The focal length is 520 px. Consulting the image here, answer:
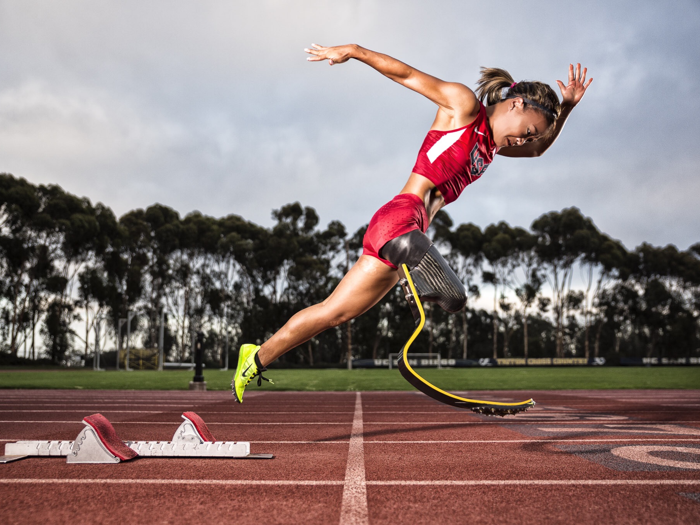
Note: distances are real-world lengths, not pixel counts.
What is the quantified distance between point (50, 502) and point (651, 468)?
3173 millimetres

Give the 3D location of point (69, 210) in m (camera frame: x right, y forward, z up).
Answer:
(-21.77, 40.46, 4.03)

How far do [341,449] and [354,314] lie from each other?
127 cm

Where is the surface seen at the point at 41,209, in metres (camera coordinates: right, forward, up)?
(-23.61, 39.91, 4.10)

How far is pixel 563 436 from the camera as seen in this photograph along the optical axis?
4.52 m

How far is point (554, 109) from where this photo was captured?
11.0ft

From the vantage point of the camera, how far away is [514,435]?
4643 mm

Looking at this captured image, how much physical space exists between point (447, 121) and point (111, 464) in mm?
2969

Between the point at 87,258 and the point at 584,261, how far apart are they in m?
45.4

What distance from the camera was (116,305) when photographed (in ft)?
143

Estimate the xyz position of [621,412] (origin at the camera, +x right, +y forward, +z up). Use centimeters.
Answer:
(364, 708, -202)

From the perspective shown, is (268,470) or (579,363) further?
(579,363)

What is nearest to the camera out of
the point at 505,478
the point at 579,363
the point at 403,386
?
the point at 505,478

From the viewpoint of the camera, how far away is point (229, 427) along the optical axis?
551cm

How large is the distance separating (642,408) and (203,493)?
7.34 meters

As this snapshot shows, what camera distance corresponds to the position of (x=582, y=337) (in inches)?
2358

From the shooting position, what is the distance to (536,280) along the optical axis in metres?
51.4

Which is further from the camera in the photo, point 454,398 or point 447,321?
point 447,321

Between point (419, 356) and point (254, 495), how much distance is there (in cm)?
4430

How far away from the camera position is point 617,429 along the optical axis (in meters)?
5.05

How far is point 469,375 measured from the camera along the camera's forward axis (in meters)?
22.8

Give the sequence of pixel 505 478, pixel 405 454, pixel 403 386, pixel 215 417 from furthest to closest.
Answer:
pixel 403 386 > pixel 215 417 > pixel 405 454 > pixel 505 478
